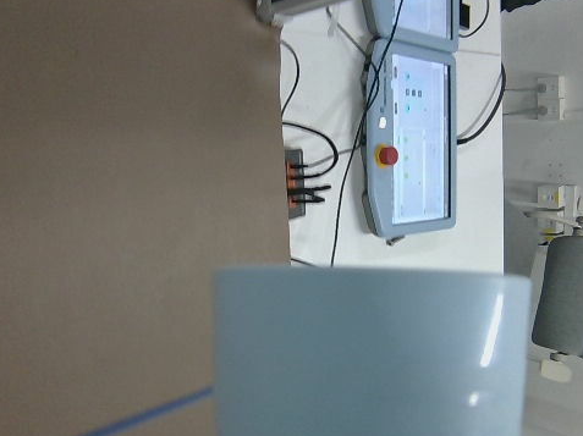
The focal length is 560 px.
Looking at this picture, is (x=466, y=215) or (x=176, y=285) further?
(x=466, y=215)

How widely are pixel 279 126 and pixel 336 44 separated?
26.4 cm

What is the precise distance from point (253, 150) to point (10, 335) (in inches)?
10.92

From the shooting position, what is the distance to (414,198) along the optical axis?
0.898 meters

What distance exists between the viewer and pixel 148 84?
49.6 cm

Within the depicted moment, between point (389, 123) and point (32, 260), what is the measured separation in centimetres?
55.8

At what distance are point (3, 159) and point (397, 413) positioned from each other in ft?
1.297

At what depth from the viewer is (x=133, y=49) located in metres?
0.486

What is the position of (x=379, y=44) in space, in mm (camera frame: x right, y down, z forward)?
(129, -255, 831)

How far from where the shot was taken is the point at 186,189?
52.8cm

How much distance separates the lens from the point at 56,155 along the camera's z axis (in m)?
0.447

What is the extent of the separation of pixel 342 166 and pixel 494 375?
71.2cm

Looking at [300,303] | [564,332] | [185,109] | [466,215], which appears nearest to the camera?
[300,303]

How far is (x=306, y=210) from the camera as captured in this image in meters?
0.773

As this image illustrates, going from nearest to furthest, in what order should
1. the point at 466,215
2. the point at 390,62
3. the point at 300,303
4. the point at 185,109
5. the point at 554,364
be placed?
the point at 300,303, the point at 185,109, the point at 390,62, the point at 466,215, the point at 554,364

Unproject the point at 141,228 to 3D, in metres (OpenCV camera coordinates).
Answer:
(-0.132, 0.010, 0.499)

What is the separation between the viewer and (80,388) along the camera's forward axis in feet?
1.543

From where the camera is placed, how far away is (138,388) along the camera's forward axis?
50.6 centimetres

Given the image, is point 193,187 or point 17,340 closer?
point 17,340

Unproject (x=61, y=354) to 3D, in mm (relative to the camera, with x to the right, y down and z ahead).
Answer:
(-185, 110, 458)

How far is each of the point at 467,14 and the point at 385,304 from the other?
101.7cm

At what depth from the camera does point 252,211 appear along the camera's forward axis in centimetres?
58.2

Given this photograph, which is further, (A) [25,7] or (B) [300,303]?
(A) [25,7]
